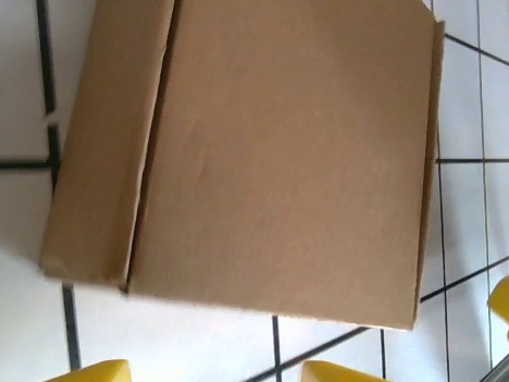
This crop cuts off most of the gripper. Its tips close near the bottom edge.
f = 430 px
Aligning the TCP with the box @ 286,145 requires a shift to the right.
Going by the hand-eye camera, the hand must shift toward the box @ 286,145 up.
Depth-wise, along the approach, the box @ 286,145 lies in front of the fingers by 61 mm.
